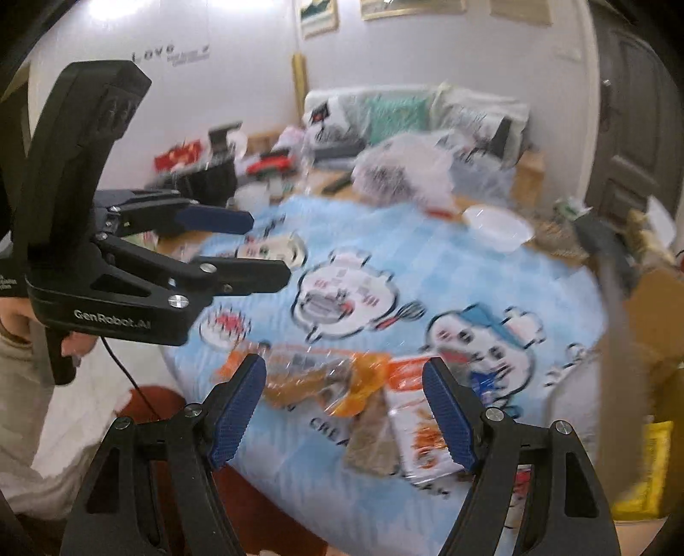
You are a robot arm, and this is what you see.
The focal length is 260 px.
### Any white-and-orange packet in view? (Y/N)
Y

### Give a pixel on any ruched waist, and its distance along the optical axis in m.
No ruched waist visible

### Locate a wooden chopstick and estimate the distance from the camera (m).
No wooden chopstick visible

